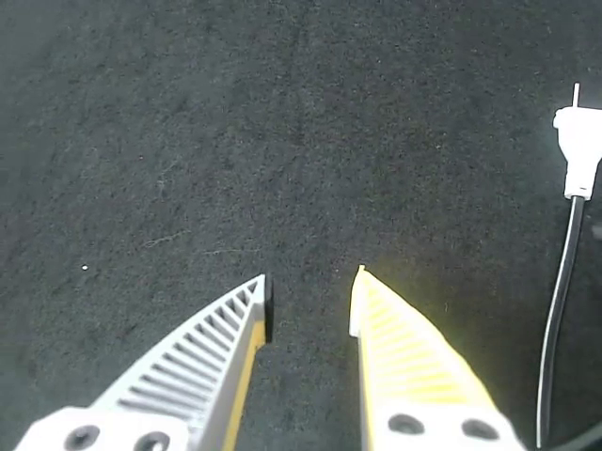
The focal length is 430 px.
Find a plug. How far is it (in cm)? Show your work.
Position in the image: (578, 124)
Endpoints: (577, 83), (577, 195)
Size in the image = 195 - 83 = 112 px
Actual size ≈ 5.0 cm
Depth = focal length * actual size / size in the image = 430 * 5.0 / 112 = 19.2 cm
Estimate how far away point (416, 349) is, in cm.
10.3
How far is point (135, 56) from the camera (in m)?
0.24
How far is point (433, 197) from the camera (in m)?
0.19
